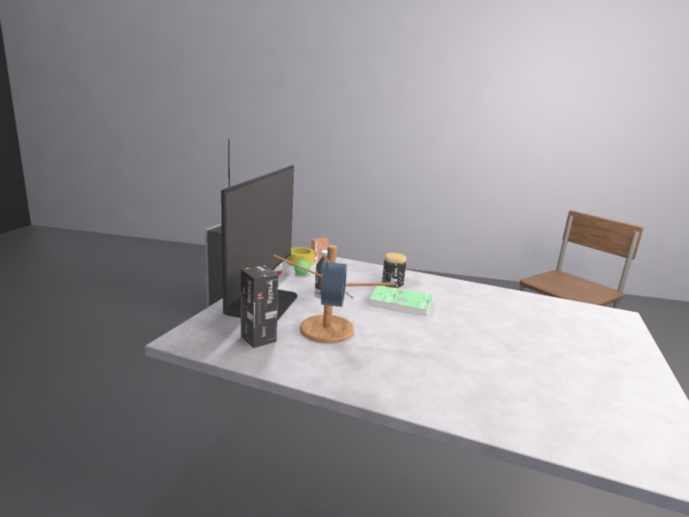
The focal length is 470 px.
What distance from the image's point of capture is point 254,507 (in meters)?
1.661

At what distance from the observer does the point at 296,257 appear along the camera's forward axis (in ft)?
5.768

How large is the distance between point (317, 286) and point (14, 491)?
4.334 ft

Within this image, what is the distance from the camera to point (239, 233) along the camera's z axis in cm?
119.1

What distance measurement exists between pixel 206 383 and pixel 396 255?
4.246 ft

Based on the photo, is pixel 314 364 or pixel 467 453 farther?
pixel 467 453

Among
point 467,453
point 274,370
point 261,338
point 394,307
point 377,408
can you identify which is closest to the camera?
point 377,408

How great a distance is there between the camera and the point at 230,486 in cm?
174.4

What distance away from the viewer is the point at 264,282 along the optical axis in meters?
1.146

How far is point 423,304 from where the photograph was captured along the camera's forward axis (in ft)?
4.790

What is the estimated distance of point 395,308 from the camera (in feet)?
4.787

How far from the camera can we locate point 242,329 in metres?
1.221

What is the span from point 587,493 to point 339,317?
51.89 inches

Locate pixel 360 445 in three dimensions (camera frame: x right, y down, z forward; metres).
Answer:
(0.068, 0.801, 2.002)

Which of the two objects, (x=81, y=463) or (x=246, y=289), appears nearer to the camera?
(x=246, y=289)

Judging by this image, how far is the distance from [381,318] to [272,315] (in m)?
0.366

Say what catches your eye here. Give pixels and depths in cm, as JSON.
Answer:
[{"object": "box", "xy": [319, 246], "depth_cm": 184.0}, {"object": "jar", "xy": [394, 269], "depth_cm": 161.2}, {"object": "monitor", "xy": [256, 233], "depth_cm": 129.9}]

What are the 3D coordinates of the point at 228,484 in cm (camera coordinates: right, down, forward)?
(-43.5, 84.9, 175.1)
